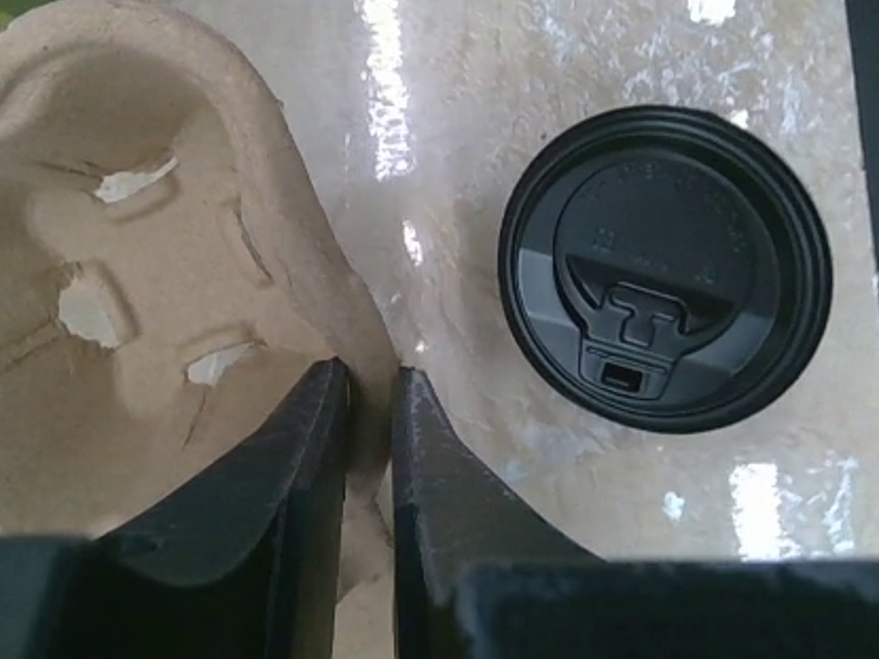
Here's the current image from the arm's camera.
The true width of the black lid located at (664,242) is 0.092 m.
